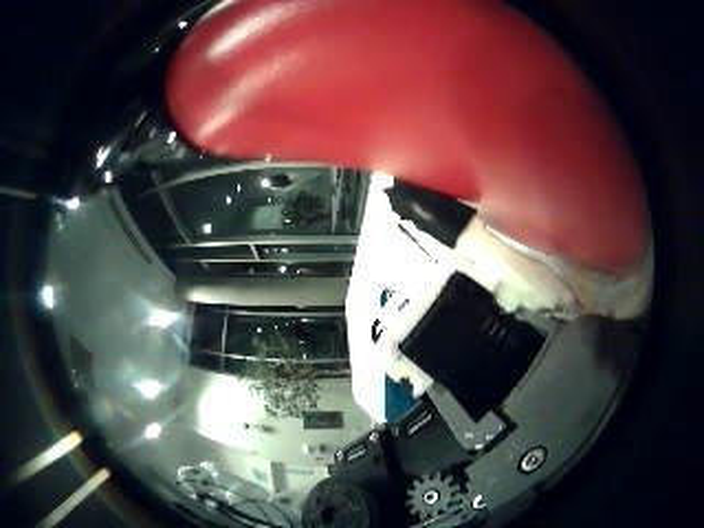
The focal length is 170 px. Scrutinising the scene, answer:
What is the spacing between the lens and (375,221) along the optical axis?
69.6cm

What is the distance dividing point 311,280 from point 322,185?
278.1 cm

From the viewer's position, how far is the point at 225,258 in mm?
2639

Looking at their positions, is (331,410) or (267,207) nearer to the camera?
(331,410)

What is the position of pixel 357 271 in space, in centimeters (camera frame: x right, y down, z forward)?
(4.3, 8.3, 108.0)

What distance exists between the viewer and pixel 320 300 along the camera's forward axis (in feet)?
9.309

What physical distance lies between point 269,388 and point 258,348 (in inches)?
23.44

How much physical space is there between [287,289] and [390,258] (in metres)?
2.584

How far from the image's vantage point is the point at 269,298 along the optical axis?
8.819 ft

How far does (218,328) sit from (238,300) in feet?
4.974

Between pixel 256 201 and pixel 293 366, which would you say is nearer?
pixel 293 366

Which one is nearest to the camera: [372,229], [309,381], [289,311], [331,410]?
[372,229]

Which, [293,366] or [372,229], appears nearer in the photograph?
[372,229]

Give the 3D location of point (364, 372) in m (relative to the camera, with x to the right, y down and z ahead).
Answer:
(0.074, 0.641, 0.816)

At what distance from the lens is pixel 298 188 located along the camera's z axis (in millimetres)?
4207

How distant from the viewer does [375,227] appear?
695 mm

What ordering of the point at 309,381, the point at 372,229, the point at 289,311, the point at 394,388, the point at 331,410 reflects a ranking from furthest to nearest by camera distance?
the point at 289,311 → the point at 331,410 → the point at 309,381 → the point at 372,229 → the point at 394,388

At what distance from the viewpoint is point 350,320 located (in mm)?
1369

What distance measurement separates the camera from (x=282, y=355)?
2137 mm

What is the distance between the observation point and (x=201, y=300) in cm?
249.4

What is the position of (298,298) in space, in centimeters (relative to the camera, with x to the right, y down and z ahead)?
(-91.7, 67.9, 276.0)

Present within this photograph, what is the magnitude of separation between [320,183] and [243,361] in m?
4.775

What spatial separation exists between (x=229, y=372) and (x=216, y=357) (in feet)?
1.694
